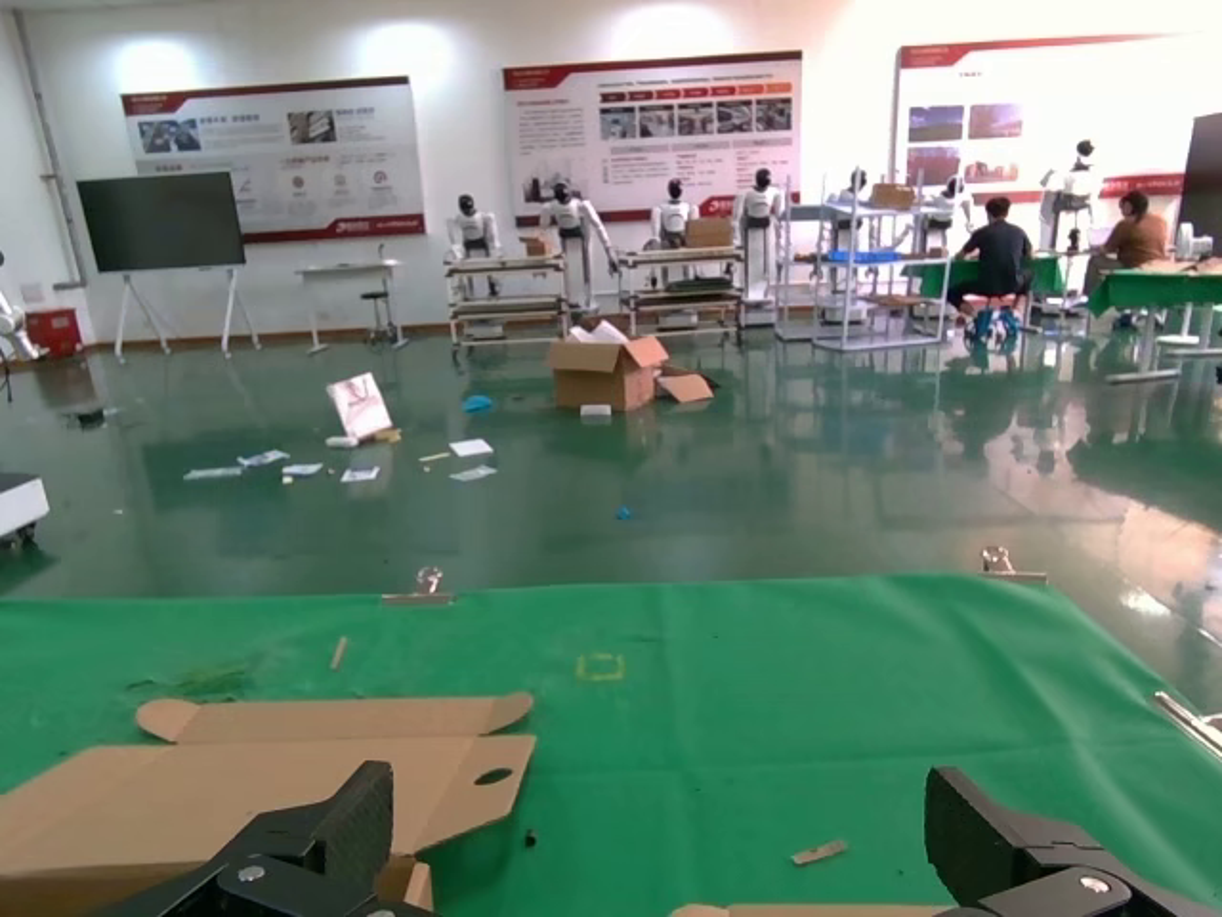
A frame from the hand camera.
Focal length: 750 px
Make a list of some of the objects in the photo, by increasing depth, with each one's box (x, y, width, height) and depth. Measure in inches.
open brown cardboard box: [0, 693, 535, 224], 16.9 in
white paper sheet: [449, 439, 46, 19], 158.1 in
open brown cardboard box: [548, 336, 120, 77], 166.1 in
red and white poster: [894, 36, 320, 188], 232.6 in
white humanoid robot: [1039, 139, 63, 111], 233.3 in
red box: [27, 309, 55, 48], 240.6 in
red and white poster: [122, 76, 304, 167], 242.1 in
black display screen: [78, 172, 168, 101], 242.7 in
red and white poster: [504, 52, 298, 173], 246.8 in
white humanoid robot: [449, 195, 53, 103], 251.7 in
white humanoid robot: [538, 181, 81, 130], 253.2 in
white humanoid robot: [647, 180, 52, 105], 254.9 in
white humanoid robot: [733, 168, 52, 140], 255.2 in

